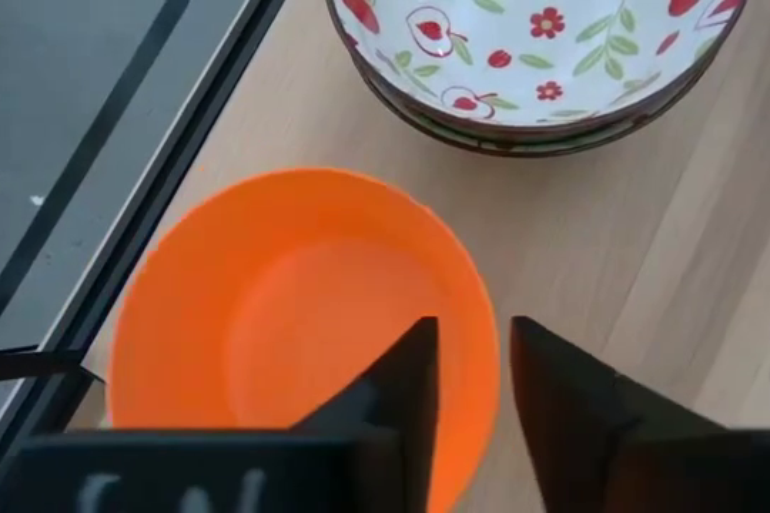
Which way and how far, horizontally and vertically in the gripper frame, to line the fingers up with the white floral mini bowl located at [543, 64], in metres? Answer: 0.031 right, then 0.066 up
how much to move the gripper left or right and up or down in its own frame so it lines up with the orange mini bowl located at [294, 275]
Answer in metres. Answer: 0.077 left, then 0.025 down
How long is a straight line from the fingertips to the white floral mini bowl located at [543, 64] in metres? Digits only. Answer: 0.119
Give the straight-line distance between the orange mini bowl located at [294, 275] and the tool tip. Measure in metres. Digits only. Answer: 0.132
